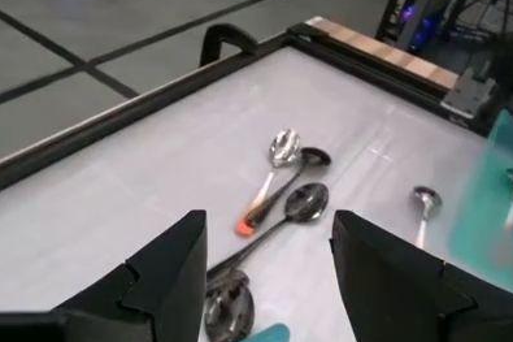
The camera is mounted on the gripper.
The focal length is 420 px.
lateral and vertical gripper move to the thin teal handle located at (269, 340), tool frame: right by 1.9 centimeters, down by 19.1 centimeters
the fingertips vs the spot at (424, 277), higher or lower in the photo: higher
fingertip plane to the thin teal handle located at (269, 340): 16.2 centimeters
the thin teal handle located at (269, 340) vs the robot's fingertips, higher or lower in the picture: lower
